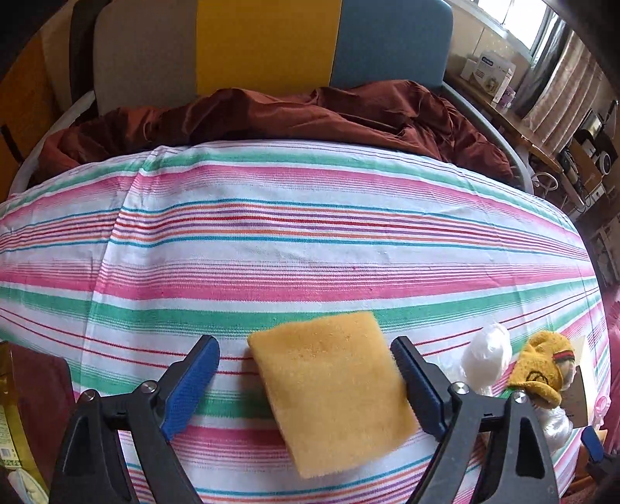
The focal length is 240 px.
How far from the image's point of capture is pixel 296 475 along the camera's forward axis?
0.297 ft

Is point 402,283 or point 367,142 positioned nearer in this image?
point 402,283

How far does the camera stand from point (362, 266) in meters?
0.15

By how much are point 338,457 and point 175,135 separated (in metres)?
0.29

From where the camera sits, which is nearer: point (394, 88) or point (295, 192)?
point (295, 192)

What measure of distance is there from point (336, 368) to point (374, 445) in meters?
0.04

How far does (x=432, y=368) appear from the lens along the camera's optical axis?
0.266ft

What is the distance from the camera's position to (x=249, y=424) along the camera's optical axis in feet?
0.33

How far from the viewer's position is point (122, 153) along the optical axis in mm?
208

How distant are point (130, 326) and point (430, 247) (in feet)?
0.72

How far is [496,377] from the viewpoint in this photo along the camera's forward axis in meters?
0.10

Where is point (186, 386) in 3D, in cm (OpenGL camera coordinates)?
(-4.6, -4.5, -7.7)

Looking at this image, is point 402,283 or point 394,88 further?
point 394,88

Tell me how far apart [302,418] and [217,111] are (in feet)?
0.82

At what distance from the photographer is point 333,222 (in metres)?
0.16

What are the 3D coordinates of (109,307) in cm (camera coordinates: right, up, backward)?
(-12.7, -2.4, -11.6)

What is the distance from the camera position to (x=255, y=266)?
0.14 meters
